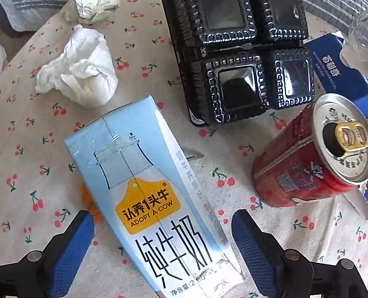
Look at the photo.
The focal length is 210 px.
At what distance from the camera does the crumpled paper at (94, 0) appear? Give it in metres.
~0.185 metres

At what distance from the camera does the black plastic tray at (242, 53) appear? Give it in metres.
~0.128 metres

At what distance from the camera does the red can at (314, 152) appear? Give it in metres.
~0.083 metres

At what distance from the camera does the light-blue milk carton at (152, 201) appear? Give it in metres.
~0.093 metres

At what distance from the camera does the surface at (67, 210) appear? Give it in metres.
~0.142 metres

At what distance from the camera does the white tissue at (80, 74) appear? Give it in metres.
~0.157 metres

